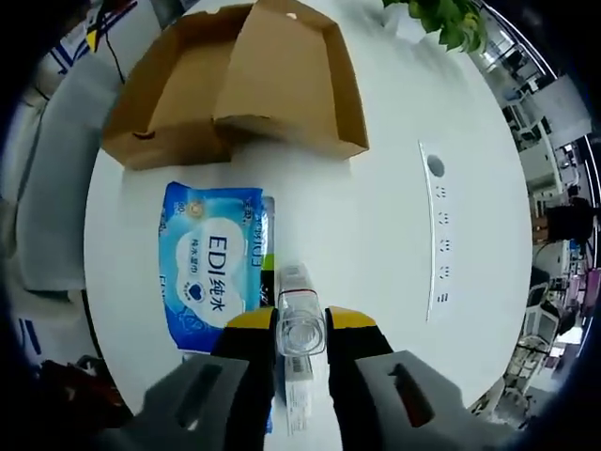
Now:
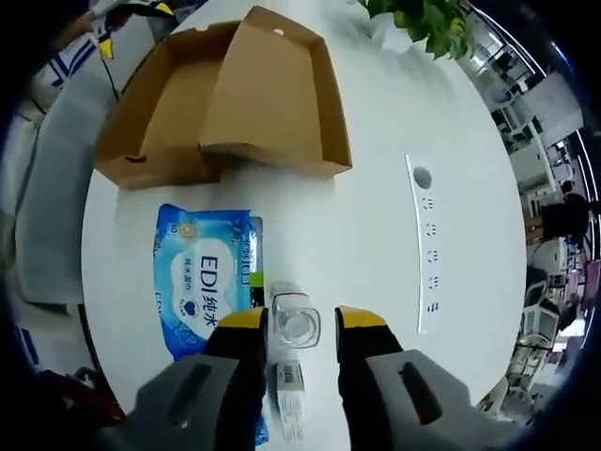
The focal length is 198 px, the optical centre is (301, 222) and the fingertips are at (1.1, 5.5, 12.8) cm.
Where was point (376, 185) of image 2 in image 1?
[390, 170]
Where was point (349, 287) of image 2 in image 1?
[361, 272]
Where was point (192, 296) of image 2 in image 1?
[199, 279]
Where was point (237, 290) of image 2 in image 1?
[246, 273]
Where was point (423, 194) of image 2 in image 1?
[436, 183]
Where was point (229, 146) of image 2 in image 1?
[244, 119]
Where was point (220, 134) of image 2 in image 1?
[235, 107]
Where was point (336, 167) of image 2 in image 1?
[352, 148]
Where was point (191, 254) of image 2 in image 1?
[198, 234]
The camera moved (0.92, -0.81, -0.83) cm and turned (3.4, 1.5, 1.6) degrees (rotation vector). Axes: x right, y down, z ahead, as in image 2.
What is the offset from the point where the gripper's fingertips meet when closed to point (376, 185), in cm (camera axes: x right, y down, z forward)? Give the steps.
In image 1: (390, 170)
Lens distortion: small
Corrected for the turn = (390, 170) rotated by (-3.4, -1.5, -1.6) degrees = (381, 181)
Disparity in x = 381 - 376 = 5 px, too small to triangulate
Depth by eye ≈ 26.4 cm
Right of the camera ≈ 10.6 cm
Down from the camera ≈ -5.2 cm
Offset = (right, down, depth) - fingertips = (10.6, -5.2, 26.4) - (1.1, 5.5, 12.8) = (9.5, -10.7, 13.6) cm
Between the fingers? no
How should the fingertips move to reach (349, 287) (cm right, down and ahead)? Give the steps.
In image 1: (361, 272)
Lens distortion: small
Corrected for the turn = (361, 272) rotated by (-3.4, -1.5, -1.6) degrees = (358, 283)
Disparity in x = 358 - 349 = 9 px, too small to triangulate
Depth by eye ≈ 23.3 cm
Right of the camera ≈ 6.1 cm
Down from the camera ≈ 8.1 cm
Offset = (right, down, depth) - fingertips = (6.1, 8.1, 23.3) - (1.1, 5.5, 12.8) = (5.0, 2.6, 10.5) cm
Between the fingers? no
